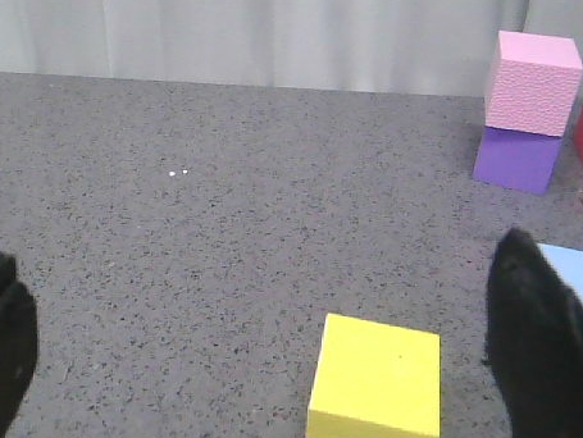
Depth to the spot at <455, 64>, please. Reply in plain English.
Looking through the camera, the spot at <455, 64> is about 67.1 cm away.
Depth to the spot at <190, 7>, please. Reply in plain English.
Looking through the camera, the spot at <190, 7> is about 64.4 cm away.
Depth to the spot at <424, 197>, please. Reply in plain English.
Looking through the camera, the spot at <424, 197> is about 53.8 cm away.
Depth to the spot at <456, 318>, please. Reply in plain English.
Looking through the camera, the spot at <456, 318> is about 43.0 cm away.
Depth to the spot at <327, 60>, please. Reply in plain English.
Looking through the camera, the spot at <327, 60> is about 67.7 cm away.
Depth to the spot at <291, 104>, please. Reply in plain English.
Looking through the camera, the spot at <291, 104> is about 66.3 cm away.
